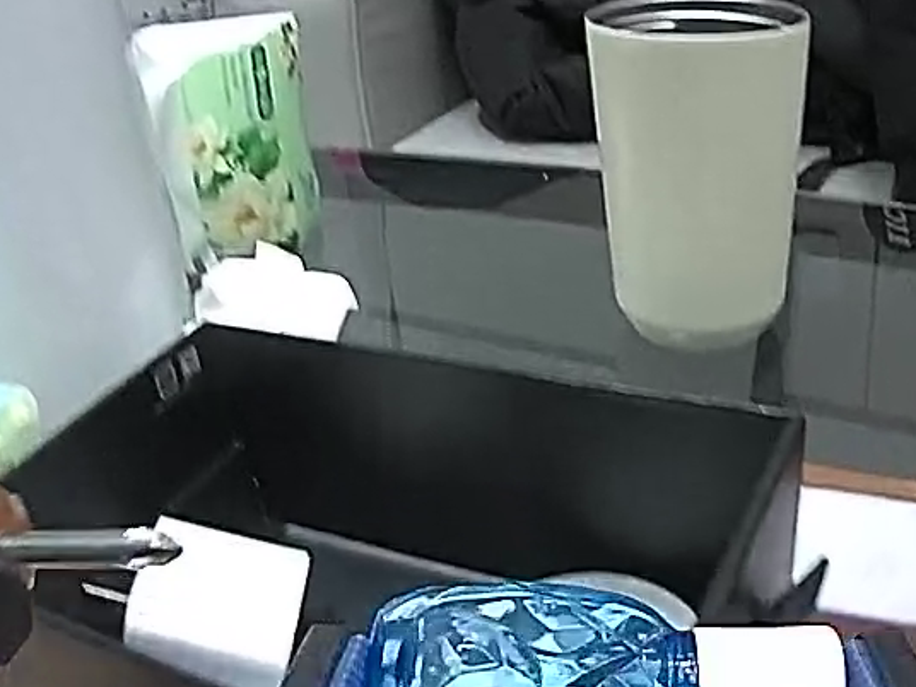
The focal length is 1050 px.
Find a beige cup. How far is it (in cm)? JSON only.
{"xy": [694, 70], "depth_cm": 35.1}
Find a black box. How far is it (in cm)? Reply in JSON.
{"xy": [409, 472], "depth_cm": 28.7}
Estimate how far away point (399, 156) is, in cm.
65.4
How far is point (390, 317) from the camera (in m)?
0.459
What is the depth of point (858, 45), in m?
0.776
